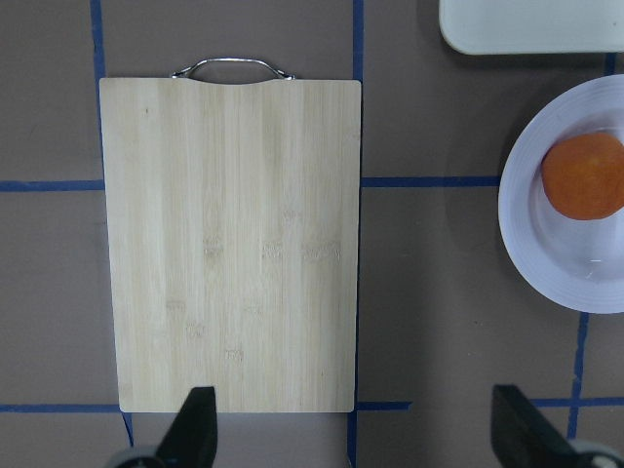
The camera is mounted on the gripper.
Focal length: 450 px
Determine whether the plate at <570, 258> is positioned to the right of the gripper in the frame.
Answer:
Yes
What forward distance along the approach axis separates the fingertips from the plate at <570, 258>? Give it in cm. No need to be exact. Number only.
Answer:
28
